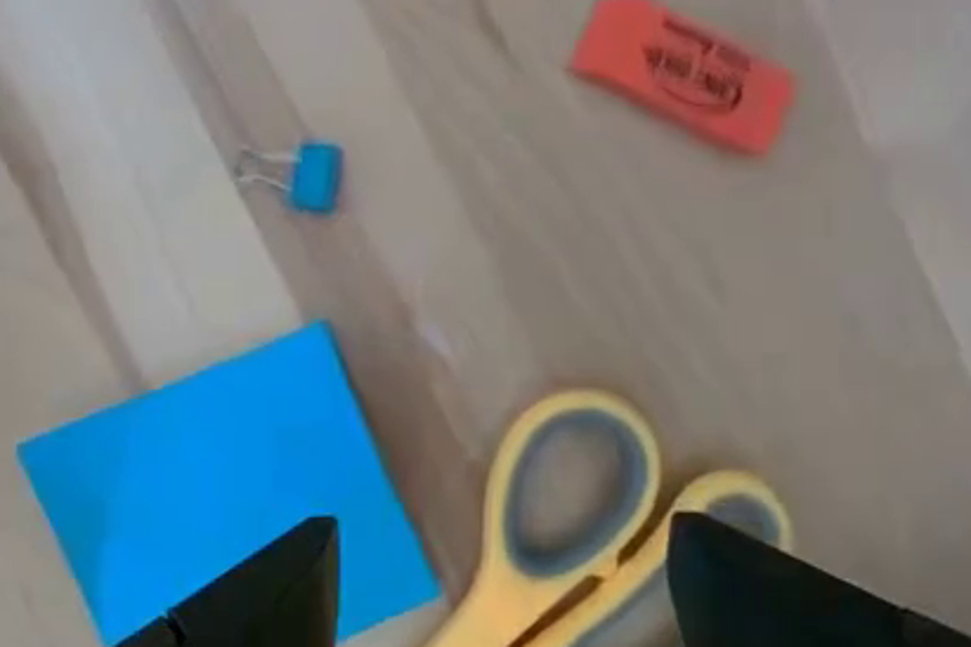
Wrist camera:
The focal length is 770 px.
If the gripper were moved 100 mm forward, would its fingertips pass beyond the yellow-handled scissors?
yes
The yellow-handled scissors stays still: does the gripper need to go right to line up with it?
yes
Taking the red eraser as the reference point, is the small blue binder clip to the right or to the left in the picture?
left
